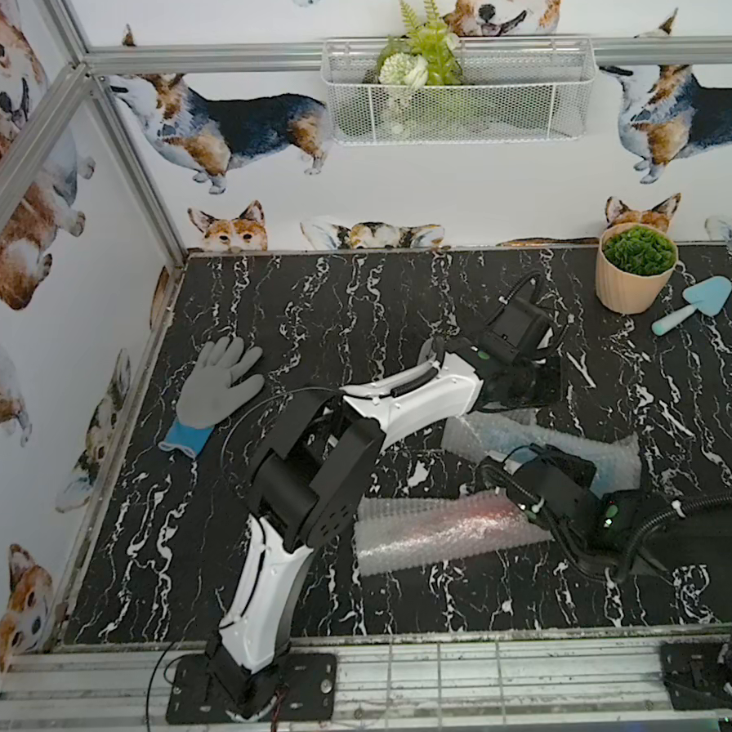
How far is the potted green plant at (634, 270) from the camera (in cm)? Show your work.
Real span ≈ 12.9 cm
Edge pixels: (596, 267), (673, 272)
Span in the image = √((673 − 596)² + (272 − 267)²) = 77 px
Focal length ≈ 610 px
Depth = focal length × real span / span in the image = 610 × 12.9 / 77 = 102.2 cm
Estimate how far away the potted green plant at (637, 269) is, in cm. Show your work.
Real span ≈ 16.0 cm
Edge pixels: (634, 313), (640, 225)
Span in the image = √((640 − 634)² + (313 − 225)²) = 88 px
Depth = focal length × real span / span in the image = 610 × 16.0 / 88 = 110.9 cm
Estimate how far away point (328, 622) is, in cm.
80.3
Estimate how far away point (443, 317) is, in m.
1.136
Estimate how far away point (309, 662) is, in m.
0.769
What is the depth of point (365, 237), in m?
1.273
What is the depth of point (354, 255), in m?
1.244
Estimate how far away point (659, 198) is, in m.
1.200
